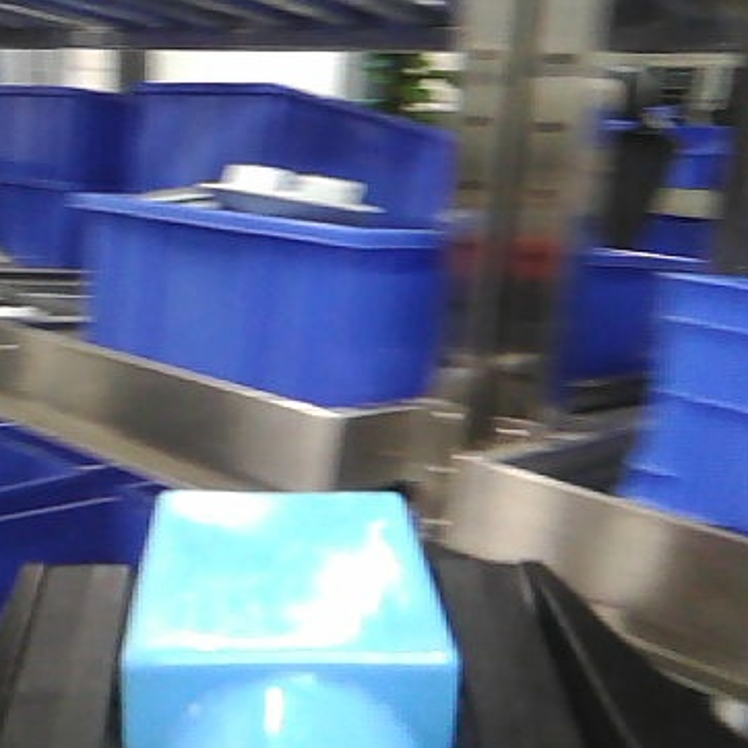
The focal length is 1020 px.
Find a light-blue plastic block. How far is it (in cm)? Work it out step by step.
Pixel: (290, 591)
Opposite edges: (120, 691), (459, 691)
Span in pixels = 459 - 120 = 339 px
Actual span ≈ 3.1 cm
Depth = focal length * actual span / span in pixels = 1020 * 3.1 / 339 = 9.3 cm
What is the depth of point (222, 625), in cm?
9.7
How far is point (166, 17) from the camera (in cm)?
169.2
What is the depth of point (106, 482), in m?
1.911
